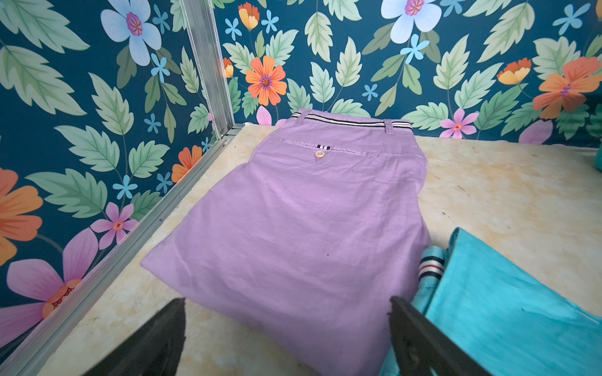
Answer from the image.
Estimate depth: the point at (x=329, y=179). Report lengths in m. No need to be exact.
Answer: 0.30m.
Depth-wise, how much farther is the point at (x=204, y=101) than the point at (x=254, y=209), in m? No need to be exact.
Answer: 0.16m.
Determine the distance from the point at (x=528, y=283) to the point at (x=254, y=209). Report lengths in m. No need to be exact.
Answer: 0.25m.
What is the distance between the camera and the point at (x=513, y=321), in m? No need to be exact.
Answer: 0.14m.
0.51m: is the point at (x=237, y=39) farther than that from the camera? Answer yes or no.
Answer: No.
